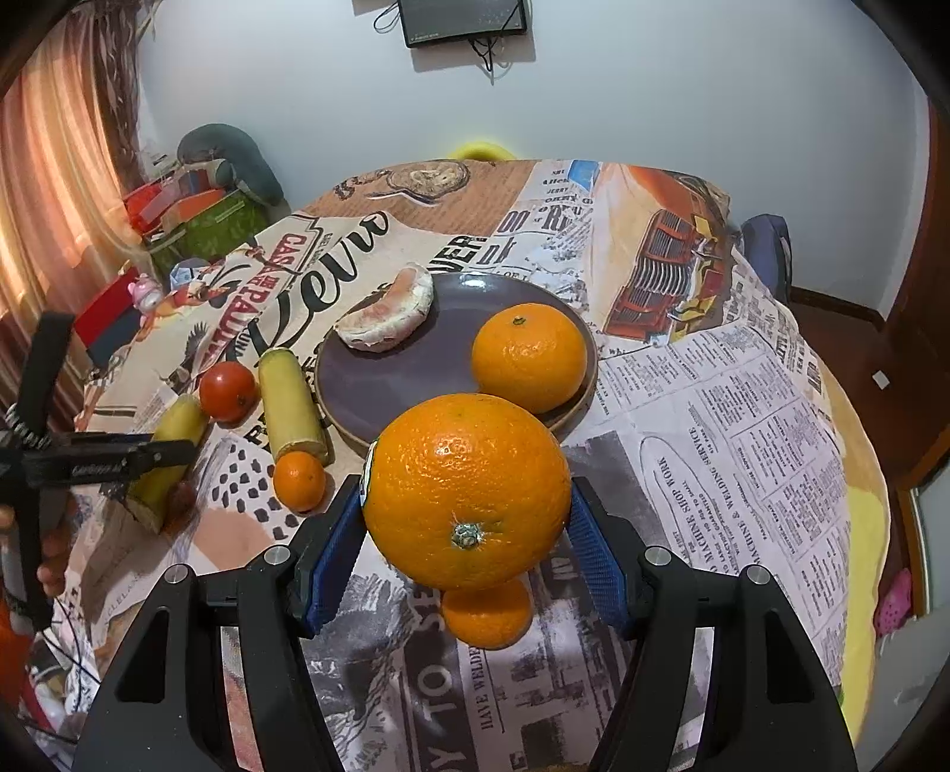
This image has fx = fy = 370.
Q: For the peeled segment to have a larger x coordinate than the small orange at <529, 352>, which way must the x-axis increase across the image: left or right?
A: Left.
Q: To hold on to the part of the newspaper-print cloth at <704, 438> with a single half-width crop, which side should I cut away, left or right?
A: Left.
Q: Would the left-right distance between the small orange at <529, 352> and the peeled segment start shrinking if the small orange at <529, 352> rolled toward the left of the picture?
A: Yes.
